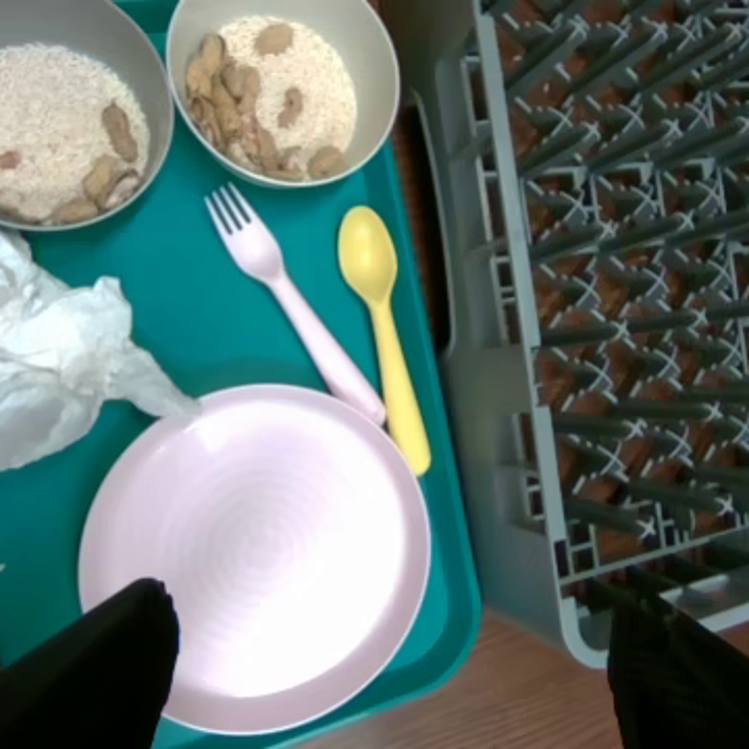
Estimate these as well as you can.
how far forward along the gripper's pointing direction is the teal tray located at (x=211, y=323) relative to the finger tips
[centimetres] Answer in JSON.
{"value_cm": 27.6}
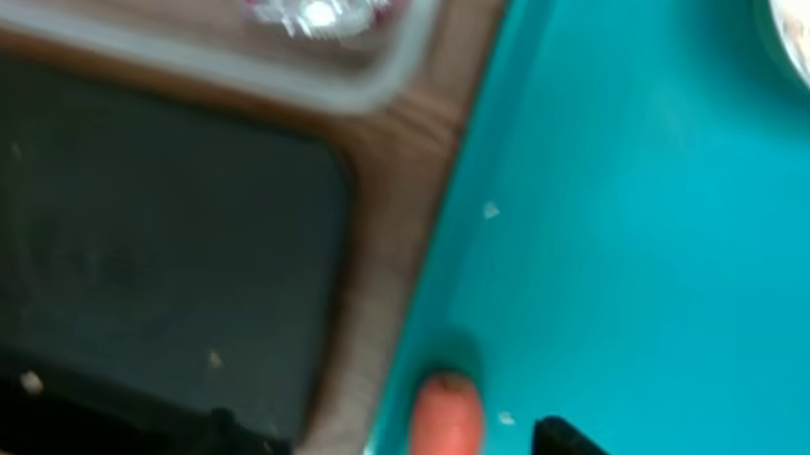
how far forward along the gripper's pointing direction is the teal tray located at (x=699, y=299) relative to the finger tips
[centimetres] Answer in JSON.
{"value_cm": 13.0}
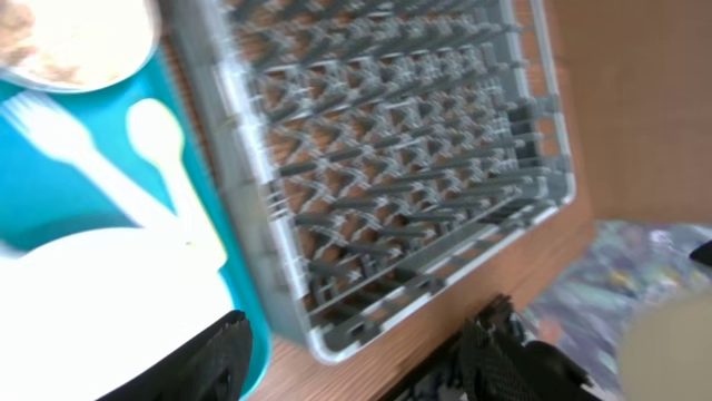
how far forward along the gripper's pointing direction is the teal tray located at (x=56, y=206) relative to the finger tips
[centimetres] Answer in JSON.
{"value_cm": 17.5}
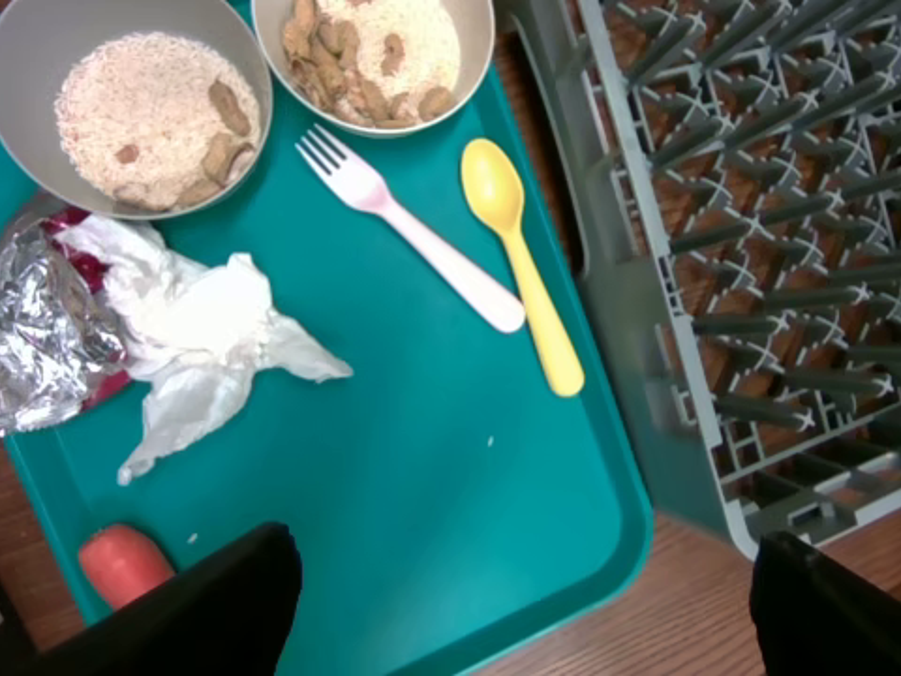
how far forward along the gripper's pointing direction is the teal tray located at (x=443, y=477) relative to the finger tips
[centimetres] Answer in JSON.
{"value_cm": 21.6}
